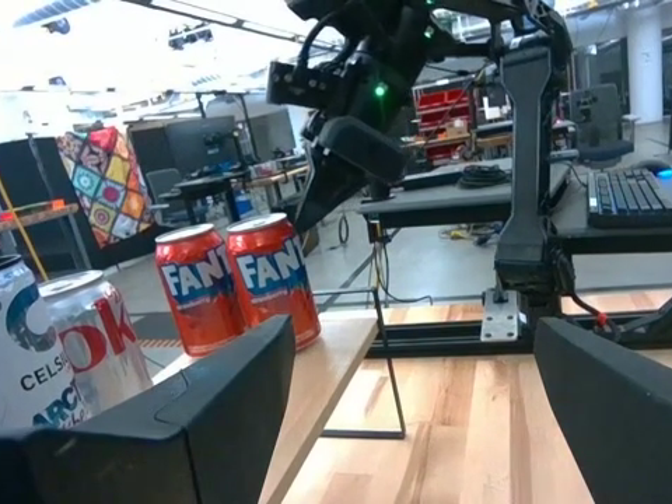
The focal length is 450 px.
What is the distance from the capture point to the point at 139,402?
66 millimetres

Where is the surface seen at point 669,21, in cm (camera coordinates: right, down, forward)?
(316.8, -219.0, 401.6)

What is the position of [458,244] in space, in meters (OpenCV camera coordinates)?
(1.061, -0.066, 3.835)

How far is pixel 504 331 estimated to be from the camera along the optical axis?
0.618 m

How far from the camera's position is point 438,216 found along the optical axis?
1.016 m

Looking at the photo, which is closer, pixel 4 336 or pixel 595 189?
pixel 4 336

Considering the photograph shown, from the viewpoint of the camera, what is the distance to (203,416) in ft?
0.208

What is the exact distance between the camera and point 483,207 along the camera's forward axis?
952 mm

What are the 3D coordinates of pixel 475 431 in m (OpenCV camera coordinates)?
(0.150, 0.194, 0.473)

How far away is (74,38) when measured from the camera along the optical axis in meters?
4.966

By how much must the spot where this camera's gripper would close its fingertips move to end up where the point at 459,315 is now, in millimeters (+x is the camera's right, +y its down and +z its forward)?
(187, 86, 629)

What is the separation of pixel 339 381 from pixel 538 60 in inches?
17.42

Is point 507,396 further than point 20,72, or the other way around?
point 20,72

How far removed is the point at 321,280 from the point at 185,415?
11.796ft

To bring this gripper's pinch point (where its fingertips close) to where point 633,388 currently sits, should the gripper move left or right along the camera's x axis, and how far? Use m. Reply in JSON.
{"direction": "right", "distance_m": 0.027}

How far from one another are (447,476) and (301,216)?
0.928 ft

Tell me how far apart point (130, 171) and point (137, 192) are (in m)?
0.247

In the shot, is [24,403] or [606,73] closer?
[24,403]

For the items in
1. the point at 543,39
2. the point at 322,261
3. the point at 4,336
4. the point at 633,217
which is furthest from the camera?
the point at 322,261

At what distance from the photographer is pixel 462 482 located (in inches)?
16.26

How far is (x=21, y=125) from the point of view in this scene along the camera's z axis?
488.3 centimetres

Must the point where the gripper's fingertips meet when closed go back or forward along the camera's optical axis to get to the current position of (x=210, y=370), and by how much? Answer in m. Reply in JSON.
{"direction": "back", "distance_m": 0.032}

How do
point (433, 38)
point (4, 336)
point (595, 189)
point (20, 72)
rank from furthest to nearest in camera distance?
point (20, 72)
point (595, 189)
point (433, 38)
point (4, 336)

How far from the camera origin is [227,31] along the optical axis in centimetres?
510.8

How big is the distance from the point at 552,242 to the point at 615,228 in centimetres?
34.6

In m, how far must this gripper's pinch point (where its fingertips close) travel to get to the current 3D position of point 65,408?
0.212

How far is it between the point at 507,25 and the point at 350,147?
0.369 m
